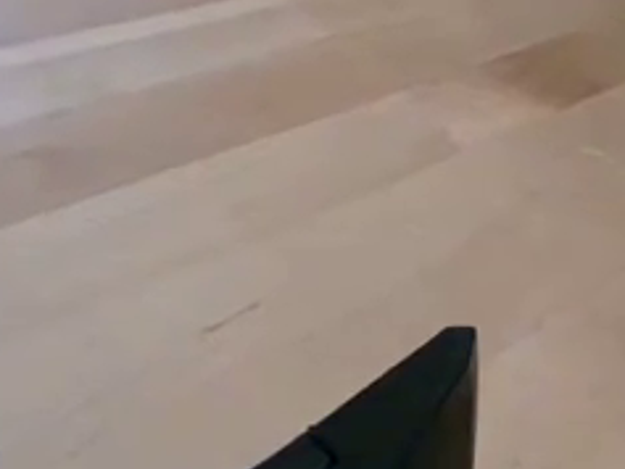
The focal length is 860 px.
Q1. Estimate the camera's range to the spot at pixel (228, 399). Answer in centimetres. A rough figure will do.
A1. About 30 centimetres.

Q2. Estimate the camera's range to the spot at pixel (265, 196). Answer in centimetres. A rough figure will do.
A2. About 36 centimetres.

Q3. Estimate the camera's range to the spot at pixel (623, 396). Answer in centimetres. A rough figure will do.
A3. About 32 centimetres.

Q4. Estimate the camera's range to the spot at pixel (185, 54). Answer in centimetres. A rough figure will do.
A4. About 41 centimetres.

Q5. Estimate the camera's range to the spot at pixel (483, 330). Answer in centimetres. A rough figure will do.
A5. About 33 centimetres.

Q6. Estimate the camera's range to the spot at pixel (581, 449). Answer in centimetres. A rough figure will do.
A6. About 30 centimetres.

